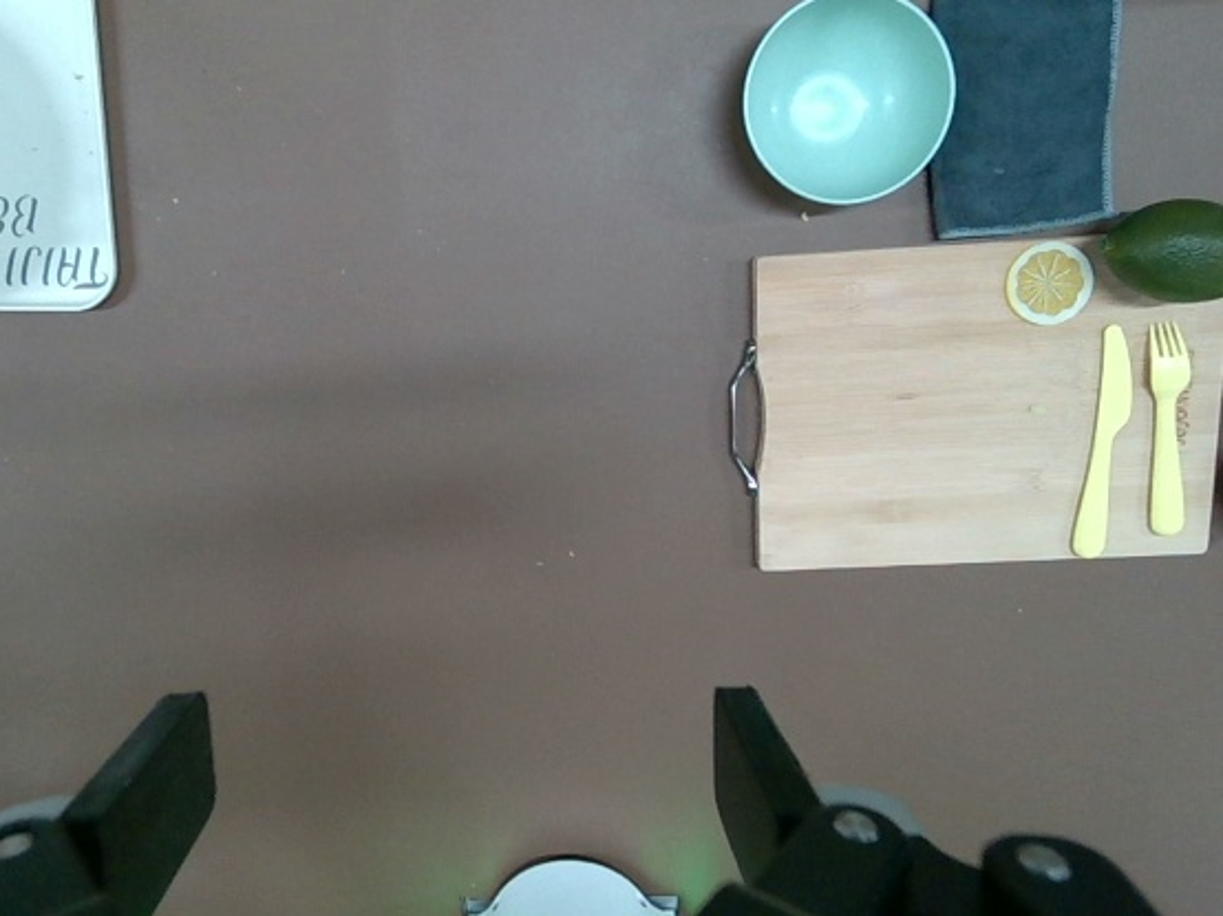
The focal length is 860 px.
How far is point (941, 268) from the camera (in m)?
0.60
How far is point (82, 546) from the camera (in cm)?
68.3
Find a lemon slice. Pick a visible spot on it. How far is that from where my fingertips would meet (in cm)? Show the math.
Where the fingertips would meet: pixel (465, 702), depth ≈ 16.4 cm
Lemon slice: pixel (1054, 277), depth ≈ 59.3 cm
Ahead = object depth - fingertip depth = 59.3 - 16.4 = 42.9 cm
Right of the fingertips ≈ 38.4 cm
Down from the fingertips ≈ -14.0 cm
Total distance = sqrt(ahead^2 + right^2 + down^2) = sqrt(42.9^2 + 38.4^2 + (-14.0)^2) = 59.3 cm
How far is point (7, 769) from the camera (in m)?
0.72
